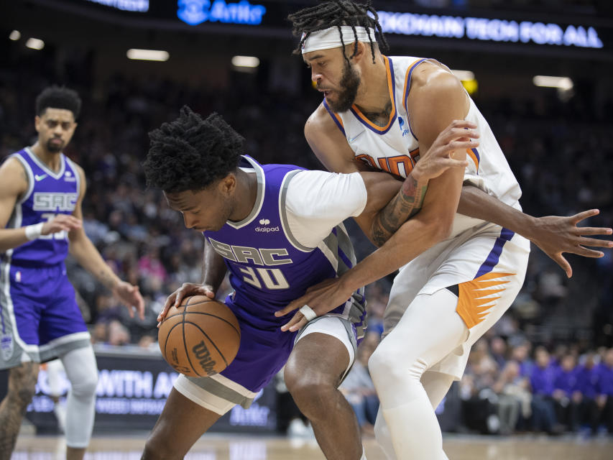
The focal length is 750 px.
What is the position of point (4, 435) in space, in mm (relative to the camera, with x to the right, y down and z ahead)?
(-1738, 1182, 4290)

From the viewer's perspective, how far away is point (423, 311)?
3026 millimetres

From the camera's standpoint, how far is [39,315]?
4.64 meters

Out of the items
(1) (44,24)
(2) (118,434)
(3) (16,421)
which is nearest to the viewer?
(3) (16,421)

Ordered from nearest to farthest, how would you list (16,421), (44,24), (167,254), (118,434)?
(16,421), (118,434), (167,254), (44,24)

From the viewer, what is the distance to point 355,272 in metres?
3.11

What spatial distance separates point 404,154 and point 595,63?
19204mm

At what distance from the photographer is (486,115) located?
2120 centimetres

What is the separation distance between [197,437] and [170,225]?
1046 cm

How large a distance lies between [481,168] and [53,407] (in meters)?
6.03

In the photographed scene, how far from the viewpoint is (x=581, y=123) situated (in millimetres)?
21297

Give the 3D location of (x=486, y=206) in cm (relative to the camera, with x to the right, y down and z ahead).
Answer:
(76, -10, 316)

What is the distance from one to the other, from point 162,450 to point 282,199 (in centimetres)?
124

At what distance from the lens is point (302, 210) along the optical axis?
9.84 ft

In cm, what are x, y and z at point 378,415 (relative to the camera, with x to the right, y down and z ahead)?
(33, 84, 341)

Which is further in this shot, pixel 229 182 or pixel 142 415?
pixel 142 415

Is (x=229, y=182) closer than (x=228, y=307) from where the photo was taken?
Yes

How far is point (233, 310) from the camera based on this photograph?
3512 mm

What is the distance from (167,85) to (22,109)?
433cm

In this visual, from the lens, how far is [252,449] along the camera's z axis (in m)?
7.34

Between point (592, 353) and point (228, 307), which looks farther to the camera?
point (592, 353)

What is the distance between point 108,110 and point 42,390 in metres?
10.5

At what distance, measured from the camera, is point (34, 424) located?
7.78m
